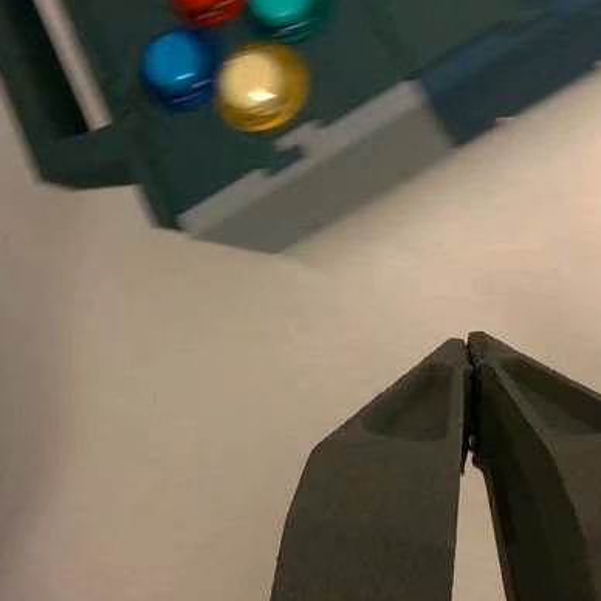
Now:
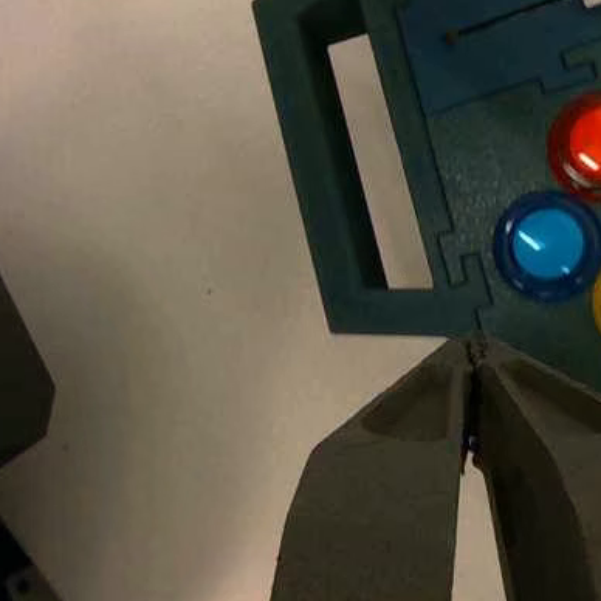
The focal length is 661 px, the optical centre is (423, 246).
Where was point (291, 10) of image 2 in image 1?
out of view
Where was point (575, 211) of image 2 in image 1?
[191, 35]
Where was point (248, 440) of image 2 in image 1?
[62, 350]
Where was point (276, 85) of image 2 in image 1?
out of view
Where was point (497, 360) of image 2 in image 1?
on the gripper
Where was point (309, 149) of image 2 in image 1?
[3, 49]
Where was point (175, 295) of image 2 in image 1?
out of view
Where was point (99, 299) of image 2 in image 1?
out of view
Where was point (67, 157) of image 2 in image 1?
out of view
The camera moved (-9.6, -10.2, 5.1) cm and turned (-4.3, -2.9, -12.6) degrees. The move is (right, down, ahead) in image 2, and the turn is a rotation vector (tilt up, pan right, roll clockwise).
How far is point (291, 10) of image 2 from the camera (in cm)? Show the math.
In image 1: out of view, so can't triangulate
Depth by eye ≈ 21.7 cm
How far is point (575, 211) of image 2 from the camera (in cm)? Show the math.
In image 1: (191, 35)
Lens distortion: small
With the camera's turn undone = (191, 35) rotated by (4.3, 2.9, 12.6) degrees = (279, -60)
Disparity in x = 279 − 575 = -296 px
Pixels from centre = 279 − 423 = -144 px
Depth = (focal length × move right − pixels from centre × move ahead) ÷ disparity = (661 × (-9.6) − (-144) × 5.1) ÷ (-296) = (-6345.6 − (-734.4)) ÷ (-296) = -5611.2 ÷ (-296) = 19.0 cm
